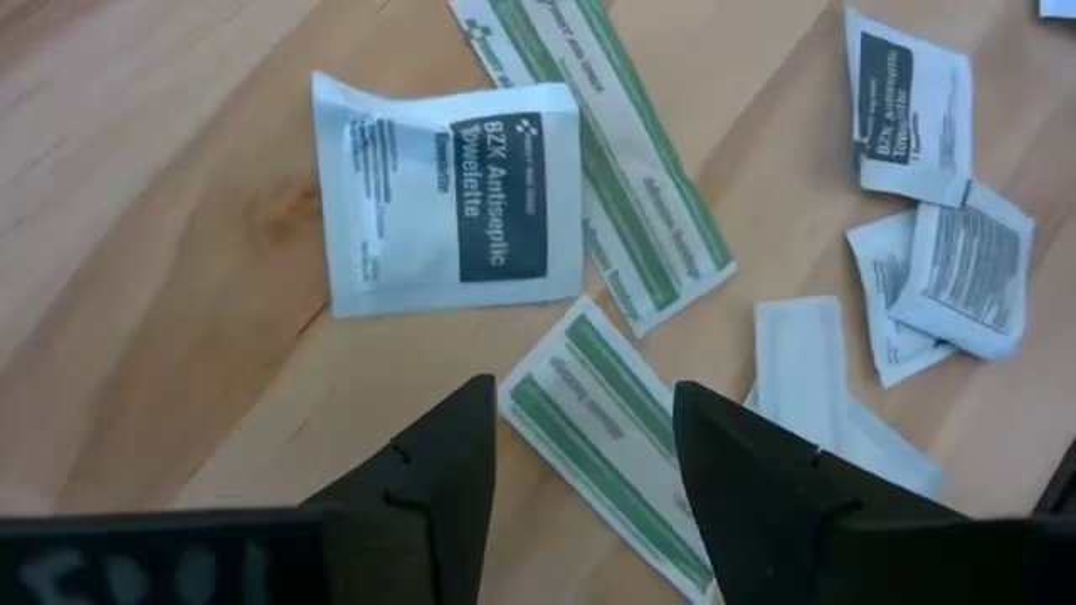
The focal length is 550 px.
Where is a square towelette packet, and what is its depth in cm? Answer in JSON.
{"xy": [448, 192], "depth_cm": 11.7}
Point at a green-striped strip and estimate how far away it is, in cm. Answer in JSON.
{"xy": [599, 404], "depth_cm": 13.5}
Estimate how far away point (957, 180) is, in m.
0.17
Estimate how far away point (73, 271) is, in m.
0.10
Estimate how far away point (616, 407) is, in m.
0.14
